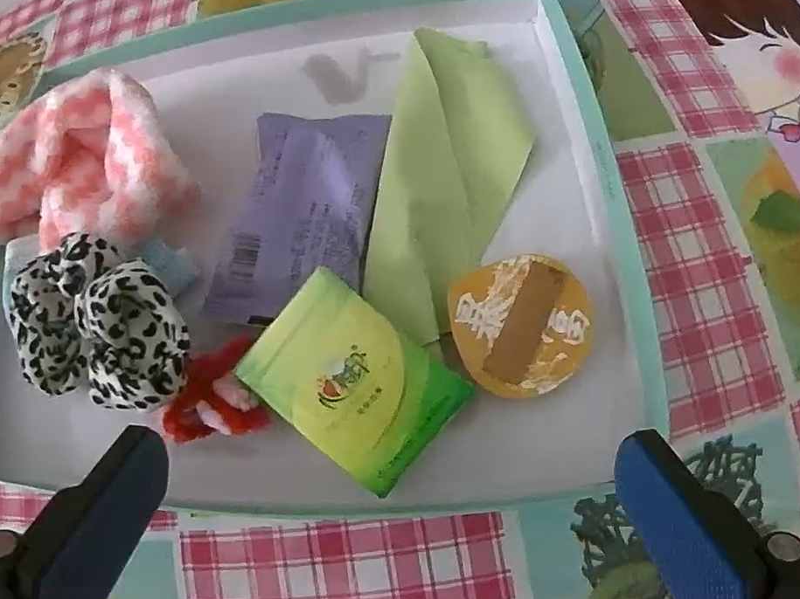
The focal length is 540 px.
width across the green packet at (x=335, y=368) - 6.1 cm.
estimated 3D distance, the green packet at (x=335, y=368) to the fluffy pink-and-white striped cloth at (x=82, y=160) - 16.8 cm.
